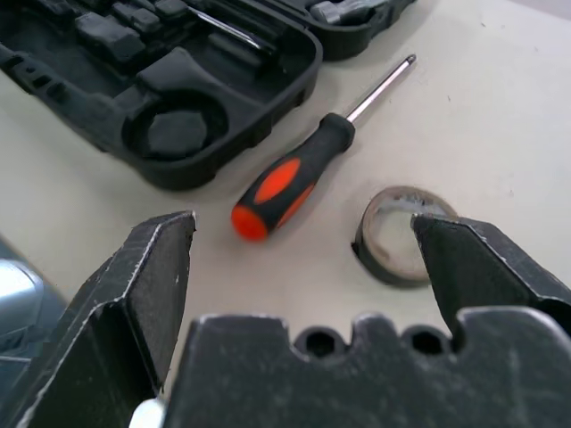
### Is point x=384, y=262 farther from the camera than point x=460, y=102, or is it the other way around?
Point x=460, y=102 is further.

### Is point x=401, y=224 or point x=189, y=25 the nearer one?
It looks like point x=401, y=224 is nearer.

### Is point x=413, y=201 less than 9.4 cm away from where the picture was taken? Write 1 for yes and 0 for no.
0

